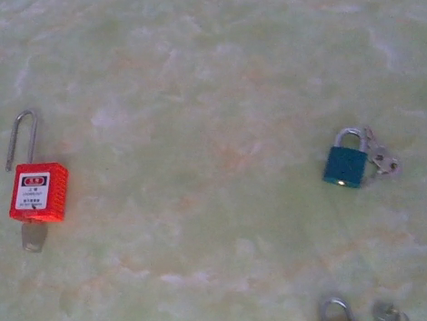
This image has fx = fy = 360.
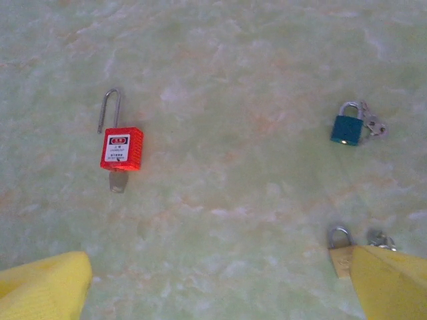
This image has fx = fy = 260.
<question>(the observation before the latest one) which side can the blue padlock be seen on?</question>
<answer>Right.</answer>
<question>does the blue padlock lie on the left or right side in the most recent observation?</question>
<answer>Right.</answer>
